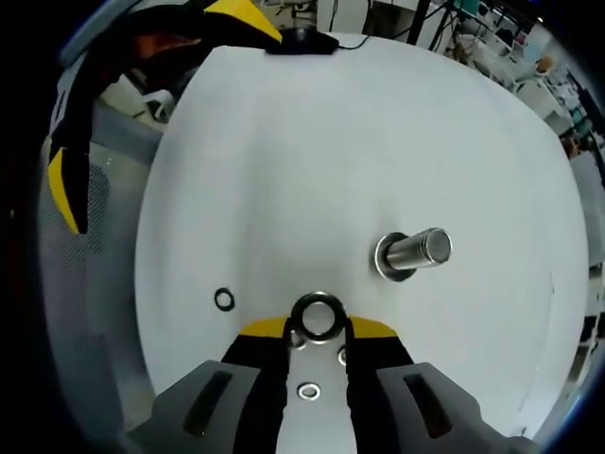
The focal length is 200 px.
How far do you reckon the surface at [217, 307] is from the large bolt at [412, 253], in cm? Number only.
14.3

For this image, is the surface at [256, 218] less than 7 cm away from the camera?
nope

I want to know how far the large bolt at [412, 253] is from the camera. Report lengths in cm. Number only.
9.3

